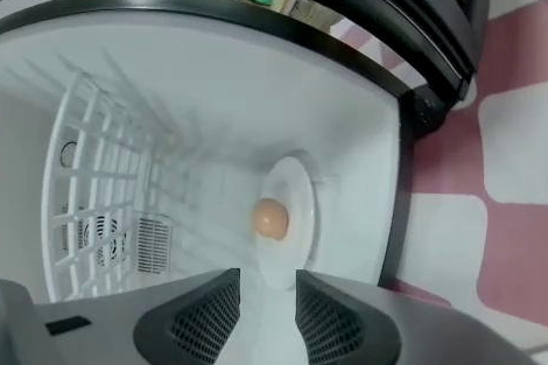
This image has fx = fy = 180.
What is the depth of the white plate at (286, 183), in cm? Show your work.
True size ≈ 14.6 cm
Opposite edges: (277, 288), (294, 159)
Size in the image = √((294 − 277)² + (288 − 159)²) = 130 px
Distance = focal length × true size / size in the image = 180 × 14.6 / 130 = 20.2 cm
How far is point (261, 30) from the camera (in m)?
0.07
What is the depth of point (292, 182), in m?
0.20
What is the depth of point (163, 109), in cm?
14.6
